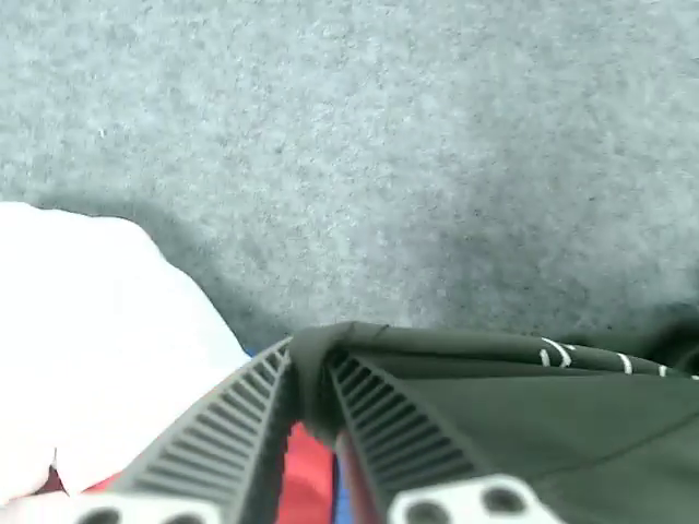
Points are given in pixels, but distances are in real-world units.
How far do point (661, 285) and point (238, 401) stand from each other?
0.851ft

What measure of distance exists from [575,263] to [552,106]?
3.71 inches

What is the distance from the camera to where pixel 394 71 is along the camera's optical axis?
30.2 cm

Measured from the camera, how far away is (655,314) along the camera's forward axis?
10.60 inches

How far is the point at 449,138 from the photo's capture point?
293mm

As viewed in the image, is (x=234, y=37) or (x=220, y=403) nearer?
(x=220, y=403)

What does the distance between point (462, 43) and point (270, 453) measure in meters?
0.283

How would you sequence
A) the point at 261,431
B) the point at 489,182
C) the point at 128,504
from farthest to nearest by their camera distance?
the point at 489,182 > the point at 261,431 > the point at 128,504

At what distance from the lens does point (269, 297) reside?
0.283m

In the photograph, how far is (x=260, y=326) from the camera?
0.280m

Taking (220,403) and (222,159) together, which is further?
(222,159)

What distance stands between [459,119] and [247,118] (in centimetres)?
12.8

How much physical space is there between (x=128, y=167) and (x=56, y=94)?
73mm

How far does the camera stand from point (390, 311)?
277 mm

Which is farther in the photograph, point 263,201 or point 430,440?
point 263,201

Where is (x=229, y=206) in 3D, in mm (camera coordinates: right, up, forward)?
(-70, 34, 293)

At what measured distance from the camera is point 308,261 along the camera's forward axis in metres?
0.285

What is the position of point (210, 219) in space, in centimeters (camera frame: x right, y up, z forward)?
(-8.1, 2.6, 29.3)

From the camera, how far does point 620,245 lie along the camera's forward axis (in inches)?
10.90

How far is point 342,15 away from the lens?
311mm

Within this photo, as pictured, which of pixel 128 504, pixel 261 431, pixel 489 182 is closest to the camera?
pixel 128 504

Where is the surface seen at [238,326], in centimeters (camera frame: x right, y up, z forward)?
(-6.2, -3.6, 28.1)

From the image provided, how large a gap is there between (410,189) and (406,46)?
9.2cm
